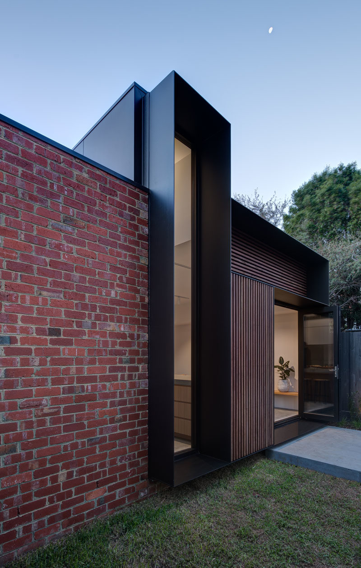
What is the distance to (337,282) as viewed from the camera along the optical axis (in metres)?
12.3

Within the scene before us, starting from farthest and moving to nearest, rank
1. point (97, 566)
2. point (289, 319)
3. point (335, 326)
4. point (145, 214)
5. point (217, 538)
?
point (289, 319)
point (335, 326)
point (145, 214)
point (217, 538)
point (97, 566)

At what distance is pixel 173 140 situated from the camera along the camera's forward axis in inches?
116

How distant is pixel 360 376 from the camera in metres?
6.38

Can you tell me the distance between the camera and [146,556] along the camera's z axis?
2.08m

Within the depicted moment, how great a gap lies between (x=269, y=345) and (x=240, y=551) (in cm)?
253

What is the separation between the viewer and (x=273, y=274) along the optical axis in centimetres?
549

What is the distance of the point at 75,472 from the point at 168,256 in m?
1.82

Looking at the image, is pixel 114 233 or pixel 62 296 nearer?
pixel 62 296

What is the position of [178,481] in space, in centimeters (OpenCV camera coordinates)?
(-2, 167, 268)

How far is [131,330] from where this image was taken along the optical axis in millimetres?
2834

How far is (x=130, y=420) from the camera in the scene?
275 centimetres

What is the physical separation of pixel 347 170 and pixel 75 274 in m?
17.8

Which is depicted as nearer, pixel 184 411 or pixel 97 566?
pixel 97 566

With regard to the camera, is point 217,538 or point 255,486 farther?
point 255,486

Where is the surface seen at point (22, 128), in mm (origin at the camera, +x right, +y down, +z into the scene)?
(-1101, -1084, 2215)

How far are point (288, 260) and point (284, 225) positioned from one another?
12.6 meters

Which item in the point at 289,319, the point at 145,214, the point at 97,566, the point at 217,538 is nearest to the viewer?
the point at 97,566

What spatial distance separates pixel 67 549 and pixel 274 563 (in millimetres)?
1352

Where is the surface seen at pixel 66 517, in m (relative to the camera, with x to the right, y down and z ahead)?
(-0.80, 1.64, 2.22)

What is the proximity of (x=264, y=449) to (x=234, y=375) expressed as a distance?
4.03 feet

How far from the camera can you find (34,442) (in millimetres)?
2104

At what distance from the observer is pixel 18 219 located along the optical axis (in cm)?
215
